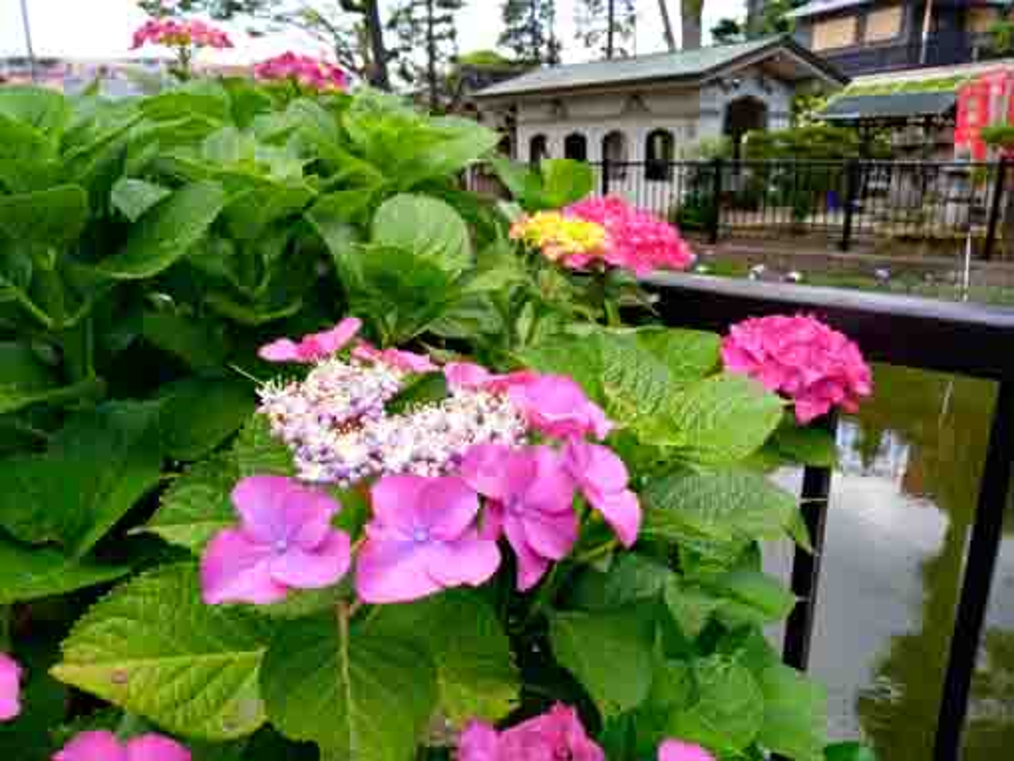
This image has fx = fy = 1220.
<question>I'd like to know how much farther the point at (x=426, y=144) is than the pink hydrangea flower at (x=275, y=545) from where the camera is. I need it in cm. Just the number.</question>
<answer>7.6</answer>
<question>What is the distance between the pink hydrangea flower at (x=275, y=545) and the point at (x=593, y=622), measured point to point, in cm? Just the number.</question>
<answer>13.9</answer>
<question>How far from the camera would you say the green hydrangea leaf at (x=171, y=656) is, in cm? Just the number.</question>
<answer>51.6</answer>
